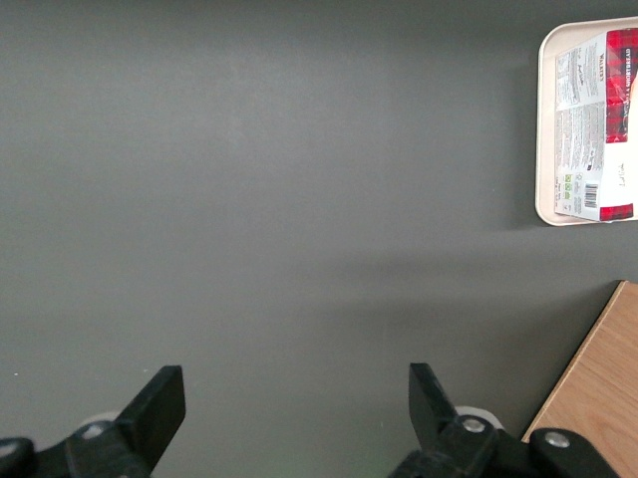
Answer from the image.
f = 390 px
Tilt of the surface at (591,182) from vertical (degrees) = 1
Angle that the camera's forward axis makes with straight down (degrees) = 11
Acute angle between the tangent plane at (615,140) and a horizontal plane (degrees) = 14
